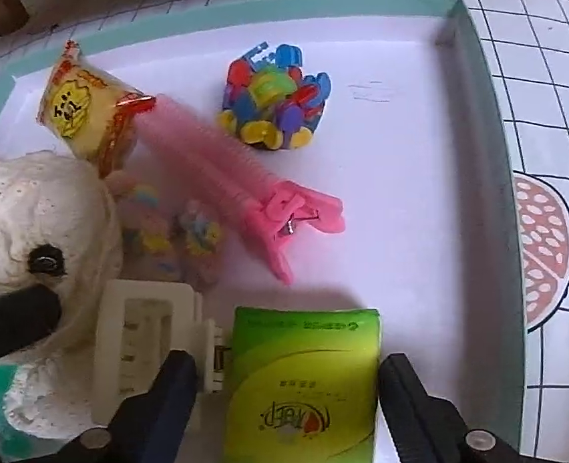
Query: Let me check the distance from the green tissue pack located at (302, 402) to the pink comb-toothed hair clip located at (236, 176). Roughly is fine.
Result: 3 inches
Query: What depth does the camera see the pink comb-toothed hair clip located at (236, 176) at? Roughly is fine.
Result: 6 inches
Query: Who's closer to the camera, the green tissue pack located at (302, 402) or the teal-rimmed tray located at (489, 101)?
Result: The green tissue pack
